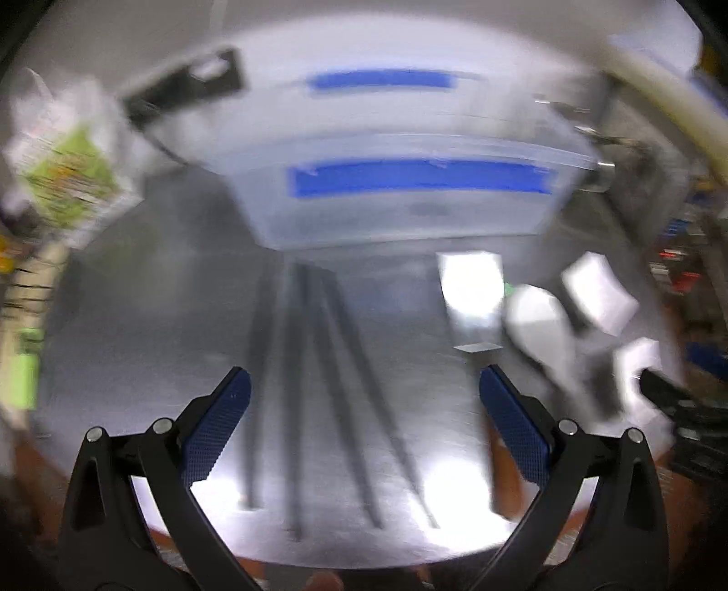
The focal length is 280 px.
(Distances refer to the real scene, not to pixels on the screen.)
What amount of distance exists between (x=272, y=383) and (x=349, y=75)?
443mm

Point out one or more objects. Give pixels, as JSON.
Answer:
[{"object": "clear bin", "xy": [410, 200]}]

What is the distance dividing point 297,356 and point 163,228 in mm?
351

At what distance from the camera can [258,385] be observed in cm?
26.0

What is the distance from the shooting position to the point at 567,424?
63mm

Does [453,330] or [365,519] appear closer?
[365,519]

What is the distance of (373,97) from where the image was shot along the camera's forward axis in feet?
1.230

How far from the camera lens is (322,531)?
0.594 ft

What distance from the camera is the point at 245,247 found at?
353mm

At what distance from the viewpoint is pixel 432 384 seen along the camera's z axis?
0.256 m

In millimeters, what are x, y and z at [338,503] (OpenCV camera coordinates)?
(-21, 187, 196)

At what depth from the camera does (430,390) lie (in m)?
0.253

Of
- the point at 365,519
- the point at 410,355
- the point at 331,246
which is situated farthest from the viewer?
the point at 331,246

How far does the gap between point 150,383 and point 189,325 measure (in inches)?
3.62

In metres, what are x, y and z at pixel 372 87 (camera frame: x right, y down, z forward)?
(0.016, -0.326, 0.359)

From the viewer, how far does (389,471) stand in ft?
0.704

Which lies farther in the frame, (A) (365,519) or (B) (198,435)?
(A) (365,519)

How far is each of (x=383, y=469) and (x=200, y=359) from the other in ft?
0.739
